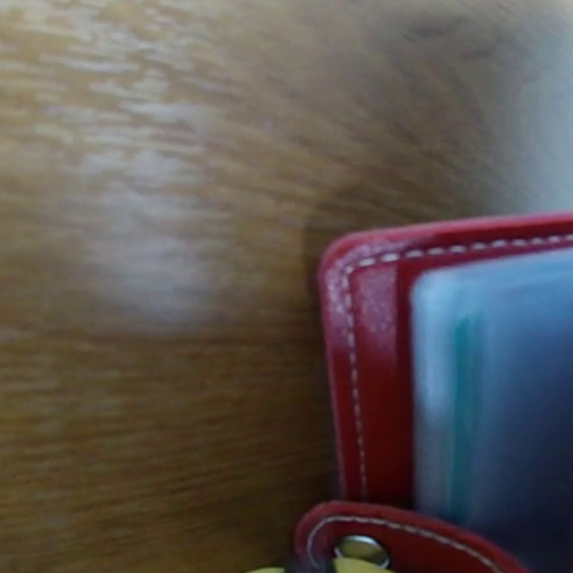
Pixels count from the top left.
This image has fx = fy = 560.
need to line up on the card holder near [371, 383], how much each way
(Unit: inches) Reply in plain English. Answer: Lining the jaws up with the card holder near [371, 383] requires a translation of 0.2 inches to the right and 1.6 inches up.
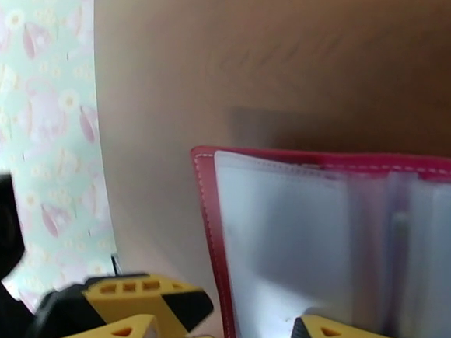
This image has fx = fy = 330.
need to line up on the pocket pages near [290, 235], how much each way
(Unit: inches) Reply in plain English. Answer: Lining the jaws up with the pocket pages near [290, 235] requires a translation of 0.5 inches to the right and 0.9 inches up.
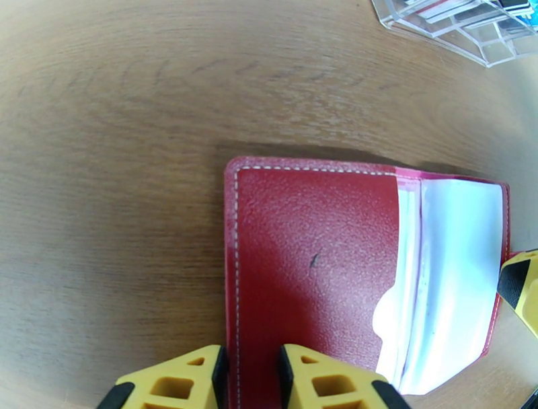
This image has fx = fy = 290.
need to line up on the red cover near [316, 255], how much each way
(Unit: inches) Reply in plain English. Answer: Lining the jaws up with the red cover near [316, 255] requires a translation of 0.6 inches to the right and 1.2 inches up.
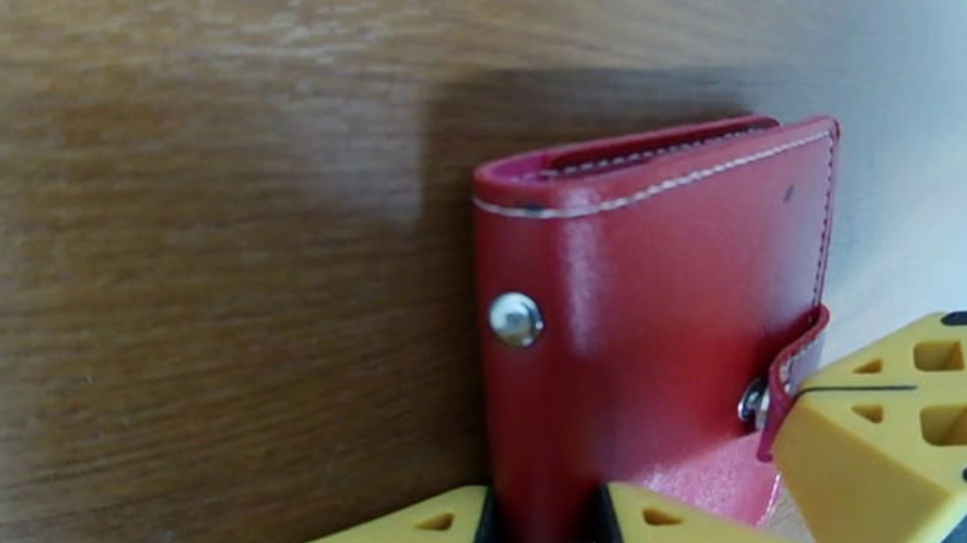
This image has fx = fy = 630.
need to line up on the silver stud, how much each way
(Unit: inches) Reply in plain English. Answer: Lining the jaws up with the silver stud requires a translation of 0.3 inches to the left and 1.6 inches up.
